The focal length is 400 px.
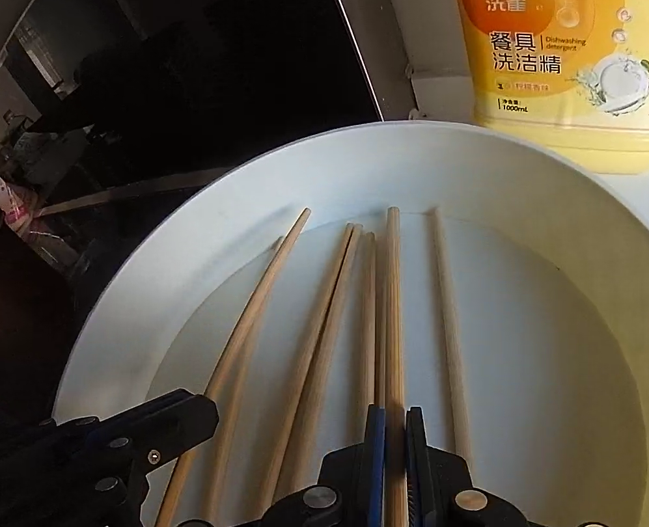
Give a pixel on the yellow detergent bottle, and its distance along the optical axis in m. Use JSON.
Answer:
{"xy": [572, 47], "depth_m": 0.159}

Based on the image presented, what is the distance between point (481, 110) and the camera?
0.226 meters

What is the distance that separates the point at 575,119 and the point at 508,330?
13.9 centimetres

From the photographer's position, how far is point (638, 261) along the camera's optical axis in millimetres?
111

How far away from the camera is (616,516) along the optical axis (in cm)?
9.5

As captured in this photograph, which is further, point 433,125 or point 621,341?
point 433,125

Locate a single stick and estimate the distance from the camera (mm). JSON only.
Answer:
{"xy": [392, 308], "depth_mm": 181}

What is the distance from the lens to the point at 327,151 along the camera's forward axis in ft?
0.684

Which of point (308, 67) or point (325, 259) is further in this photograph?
point (308, 67)

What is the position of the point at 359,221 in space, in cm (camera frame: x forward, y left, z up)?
(23.0, -1.9, 2.4)

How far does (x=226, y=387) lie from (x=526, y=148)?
0.179 metres

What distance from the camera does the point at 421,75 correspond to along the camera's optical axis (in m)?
0.305

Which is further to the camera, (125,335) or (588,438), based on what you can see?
(125,335)

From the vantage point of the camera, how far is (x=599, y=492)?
0.341ft

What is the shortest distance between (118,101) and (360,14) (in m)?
0.268

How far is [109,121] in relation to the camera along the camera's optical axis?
0.393 metres

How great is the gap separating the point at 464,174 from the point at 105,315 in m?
0.204

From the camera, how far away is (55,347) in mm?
216

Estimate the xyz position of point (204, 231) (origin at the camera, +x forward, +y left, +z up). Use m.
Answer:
(0.230, 0.071, 0.020)
